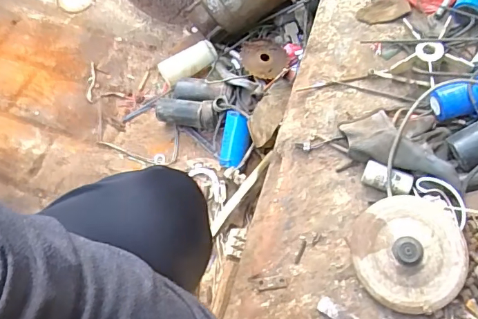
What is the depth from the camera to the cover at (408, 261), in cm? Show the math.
Opposite edges: (351, 254), (469, 254)
Actual span across the view ≈ 15.5 cm
Span in pixels = 469 - 351 = 118 px
Focal length ≈ 430 px
Depth = focal length * actual span / span in pixels = 430 * 15.5 / 118 = 56.5 cm
